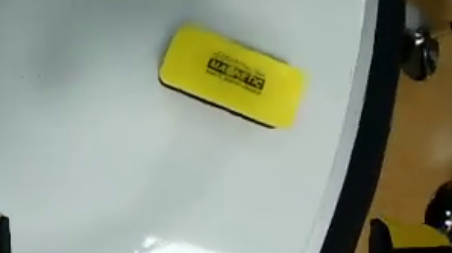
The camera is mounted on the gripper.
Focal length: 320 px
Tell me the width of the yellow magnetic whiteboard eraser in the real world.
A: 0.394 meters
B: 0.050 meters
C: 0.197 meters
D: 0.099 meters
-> B
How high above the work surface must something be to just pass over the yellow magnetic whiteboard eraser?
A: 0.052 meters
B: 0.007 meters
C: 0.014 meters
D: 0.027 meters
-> D
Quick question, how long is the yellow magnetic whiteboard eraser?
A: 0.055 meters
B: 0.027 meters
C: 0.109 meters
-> C
